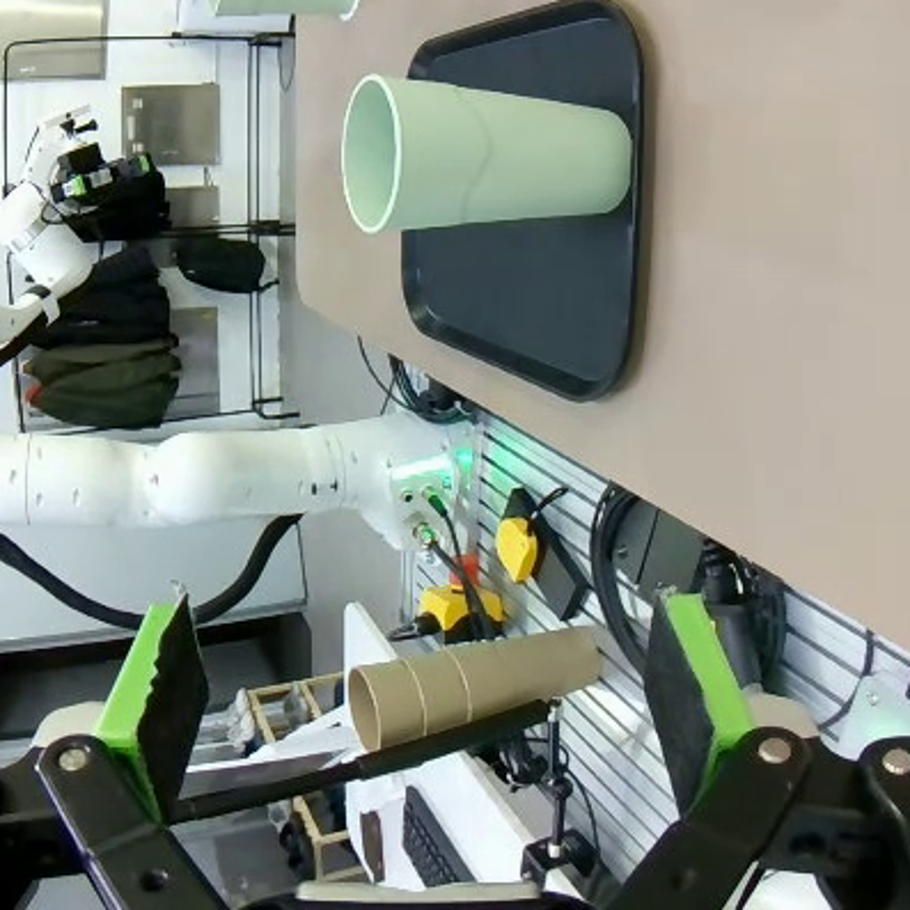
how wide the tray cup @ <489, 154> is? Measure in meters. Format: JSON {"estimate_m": 0.075}
